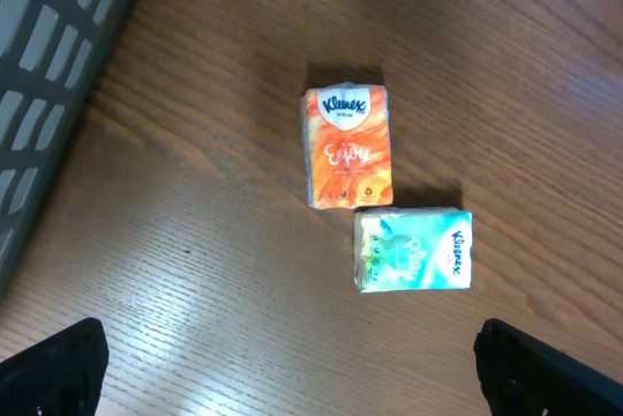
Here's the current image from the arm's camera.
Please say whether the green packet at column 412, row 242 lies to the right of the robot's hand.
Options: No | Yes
Yes
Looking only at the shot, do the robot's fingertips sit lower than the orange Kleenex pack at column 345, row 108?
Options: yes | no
yes
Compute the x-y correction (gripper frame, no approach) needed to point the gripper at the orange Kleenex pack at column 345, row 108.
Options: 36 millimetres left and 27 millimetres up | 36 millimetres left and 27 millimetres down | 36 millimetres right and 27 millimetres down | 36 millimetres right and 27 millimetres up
36 millimetres right and 27 millimetres up
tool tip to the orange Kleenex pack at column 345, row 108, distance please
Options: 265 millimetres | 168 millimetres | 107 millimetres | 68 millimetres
168 millimetres
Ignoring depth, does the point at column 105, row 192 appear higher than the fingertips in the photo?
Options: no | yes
yes
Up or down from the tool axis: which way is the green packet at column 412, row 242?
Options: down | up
down
